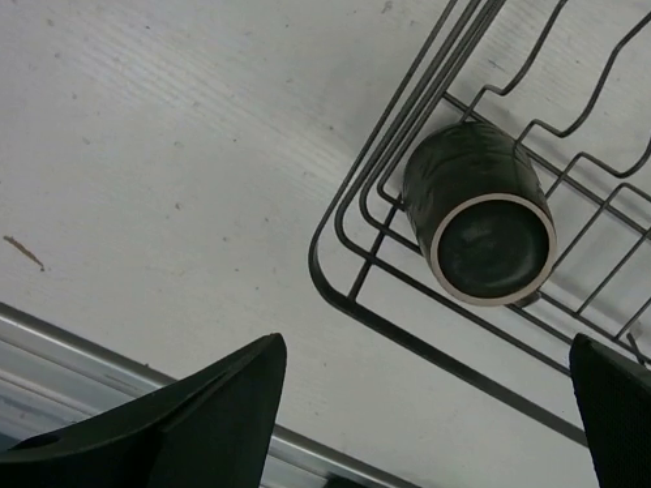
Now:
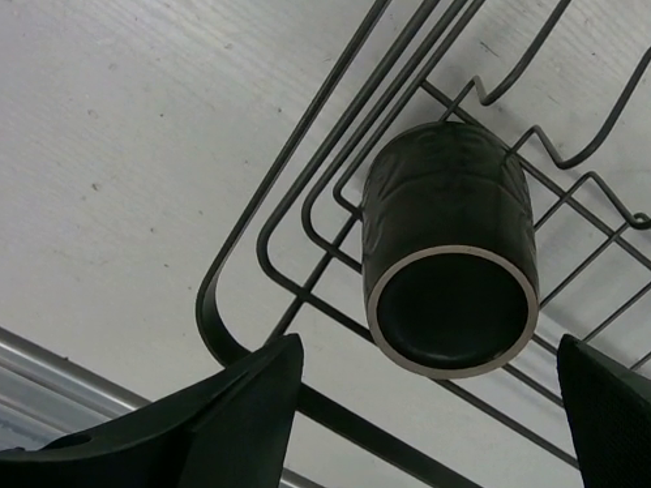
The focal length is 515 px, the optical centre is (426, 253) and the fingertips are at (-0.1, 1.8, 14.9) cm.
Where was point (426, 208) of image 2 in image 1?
[463, 177]
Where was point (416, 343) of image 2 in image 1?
[468, 276]
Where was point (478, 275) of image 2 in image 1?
[511, 214]
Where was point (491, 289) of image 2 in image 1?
[520, 224]
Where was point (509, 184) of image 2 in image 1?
[521, 159]
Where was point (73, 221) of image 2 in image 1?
[159, 238]
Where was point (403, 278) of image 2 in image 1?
[457, 222]
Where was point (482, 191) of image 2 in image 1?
[503, 162]
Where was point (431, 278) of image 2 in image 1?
[476, 221]
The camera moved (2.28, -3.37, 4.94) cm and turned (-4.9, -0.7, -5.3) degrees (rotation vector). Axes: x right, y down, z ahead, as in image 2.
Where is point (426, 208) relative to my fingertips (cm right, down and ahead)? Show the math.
Same point in image 1: (463, 177)
Lens distortion: small
With the camera's turn undone = (463, 177) rotated by (4.9, 0.7, 5.3) degrees = (479, 135)
Disparity in y = 135 - 208 = -73 px
Pixels from centre = 135 - 253 = -118 px
Depth = (focal length * move down - pixels from centre * move ahead) / disparity = (515 * (-3.37) - (-118) * 4.94) / (-73) = (-1735.55 - (-582.92)) / (-73) = -1152.63 / (-73) = 15.8 cm
Right of the camera = (x - centre x) * depth / focal length = (426 - 426) * 15.8 / 515 = 0.0 cm
Down from the camera = (y - centre y) * depth / focal length = (208 - 253) * 15.8 / 515 = -1.4 cm
Offset = (right, down, depth) - fingertips = (0.0, -1.4, 15.8) - (-0.1, 1.8, 14.9) = (0.1, -3.2, 0.9) cm
Between the fingers? no
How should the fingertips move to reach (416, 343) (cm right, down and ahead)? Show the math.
Same point in image 1: (468, 276)
Lens distortion: small
With the camera's turn undone = (468, 276) rotated by (4.9, 0.7, 5.3) degrees = (474, 236)
Disparity in y = 236 - 343 = -107 px
Pixels from centre = 236 - 253 = -17 px
Depth = (focal length * move down - pixels from centre * move ahead) / disparity = (515 * (-3.37) - (-17) * 4.94) / (-107) = (-1735.55 - (-83.98)) / (-107) = -1651.57 / (-107) = 15.4 cm
Right of the camera = (x - centre x) * depth / focal length = (416 - 426) * 15.4 / 515 = -0.3 cm
Down from the camera = (y - centre y) * depth / focal length = (343 - 253) * 15.4 / 515 = 2.7 cm
Offset = (right, down, depth) - fingertips = (-0.3, 2.7, 15.4) - (-0.1, 1.8, 14.9) = (-0.2, 0.9, 0.5) cm
Between the fingers? maybe
